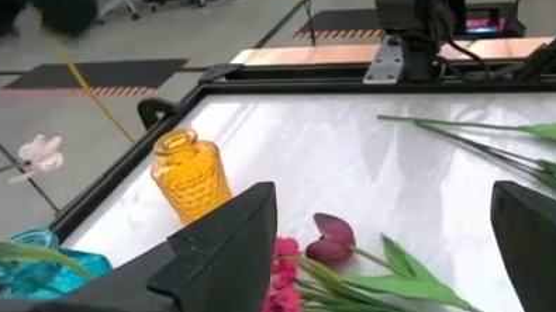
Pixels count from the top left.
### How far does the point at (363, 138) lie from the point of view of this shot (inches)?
23.6 in

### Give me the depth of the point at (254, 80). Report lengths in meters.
0.797 m

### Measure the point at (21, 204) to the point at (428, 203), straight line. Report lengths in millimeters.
2389 mm

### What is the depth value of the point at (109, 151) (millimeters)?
2571 mm

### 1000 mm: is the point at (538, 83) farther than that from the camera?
no

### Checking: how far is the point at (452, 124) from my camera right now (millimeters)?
567 mm

